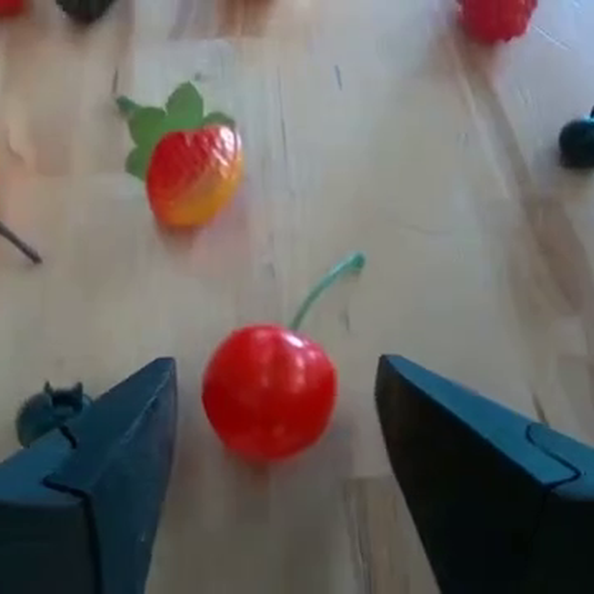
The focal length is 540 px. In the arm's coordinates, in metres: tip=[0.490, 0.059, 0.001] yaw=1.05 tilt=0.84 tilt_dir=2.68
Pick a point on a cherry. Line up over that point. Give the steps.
Cherry: pixel (269, 391)
Spot straight below the gripper: (288, 385)
Offset right in the picture ≈ -0.004 m
Offset up in the picture ≈ -0.005 m
Picture right, in the arm's axes = (cos(yaw), sin(yaw)) = (cos(1.05), sin(1.05)) = (0.498, 0.867)
Picture up, in the arm's axes = (-sin(yaw), cos(yaw)) = (-0.867, 0.498)
Move = offset right · picture right + offset up · picture up = -0.004 · (0.498, 0.867) + (-0.005) · (-0.867, 0.498) = (0.002, -0.006) m
New position = tip + move = (0.490, 0.059) + (0.002, -0.006) = (0.492, 0.053) m
Distance to move = √(0.002² + (-0.006)²) = 0.006 m
Lined up to begin with (within 0.02 m)? 0.006 < 0.02, so yes
